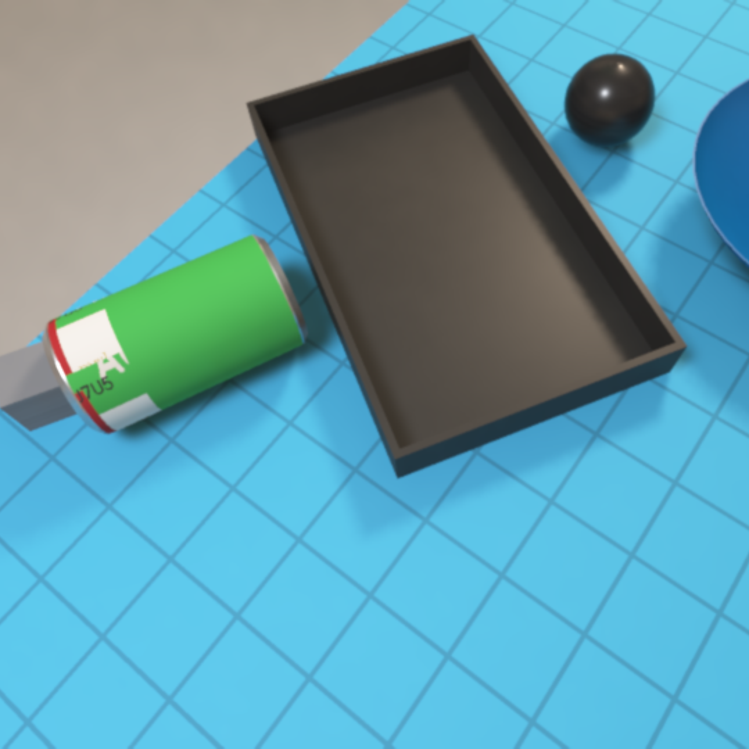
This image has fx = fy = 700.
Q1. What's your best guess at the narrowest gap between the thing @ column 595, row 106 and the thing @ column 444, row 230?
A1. About 25 millimetres

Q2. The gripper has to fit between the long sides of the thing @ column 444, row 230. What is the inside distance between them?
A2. About 156 millimetres

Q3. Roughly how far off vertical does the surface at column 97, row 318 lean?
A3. About 80°

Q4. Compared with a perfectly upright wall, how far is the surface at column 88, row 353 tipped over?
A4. About 71°

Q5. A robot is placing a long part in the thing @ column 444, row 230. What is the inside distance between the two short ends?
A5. About 262 millimetres

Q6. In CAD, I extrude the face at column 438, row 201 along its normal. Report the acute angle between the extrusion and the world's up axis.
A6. About 0°

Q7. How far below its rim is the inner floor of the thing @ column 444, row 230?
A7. About 25 millimetres

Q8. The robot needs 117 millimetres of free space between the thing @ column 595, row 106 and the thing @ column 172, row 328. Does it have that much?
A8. Yes

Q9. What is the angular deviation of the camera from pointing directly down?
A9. About 28°

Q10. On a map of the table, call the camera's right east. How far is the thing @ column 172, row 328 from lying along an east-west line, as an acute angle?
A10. About 27°

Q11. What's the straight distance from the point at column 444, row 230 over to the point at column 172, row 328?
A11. About 182 millimetres

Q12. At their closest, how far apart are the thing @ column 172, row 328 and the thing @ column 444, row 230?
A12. About 17 millimetres

